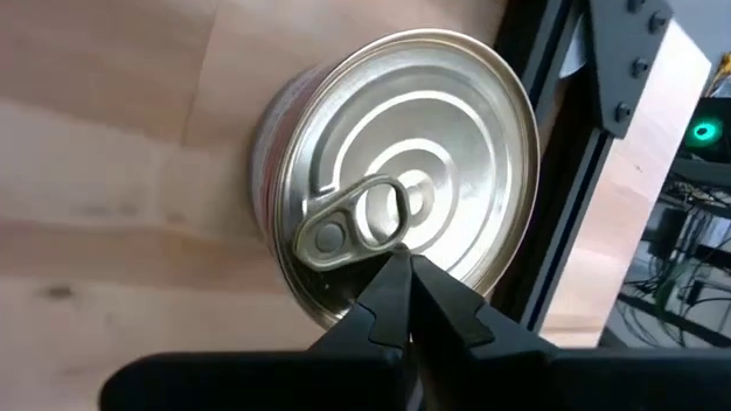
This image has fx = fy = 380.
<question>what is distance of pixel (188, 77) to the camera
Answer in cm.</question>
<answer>Roughly 10.4 cm.</answer>
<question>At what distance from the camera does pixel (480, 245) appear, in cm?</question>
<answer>Roughly 13.6 cm.</answer>
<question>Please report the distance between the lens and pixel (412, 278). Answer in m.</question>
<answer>Roughly 0.089 m.</answer>
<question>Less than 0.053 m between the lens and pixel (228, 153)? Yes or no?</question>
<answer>No.</answer>
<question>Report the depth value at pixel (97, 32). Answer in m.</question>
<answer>Roughly 0.093 m.</answer>
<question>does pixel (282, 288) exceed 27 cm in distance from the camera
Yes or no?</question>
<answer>No.</answer>
